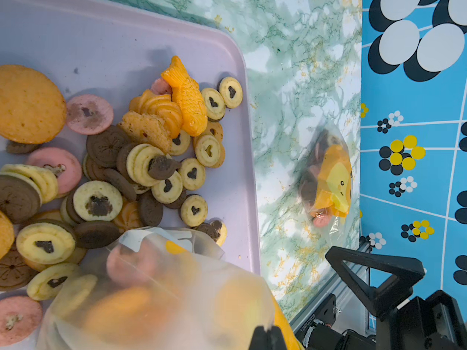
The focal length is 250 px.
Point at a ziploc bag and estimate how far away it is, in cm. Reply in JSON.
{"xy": [326, 179], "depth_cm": 40.3}
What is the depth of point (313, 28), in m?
0.394
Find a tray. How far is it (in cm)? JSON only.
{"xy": [99, 46], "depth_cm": 19.1}
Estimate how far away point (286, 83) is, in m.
0.363
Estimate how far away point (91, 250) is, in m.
0.189
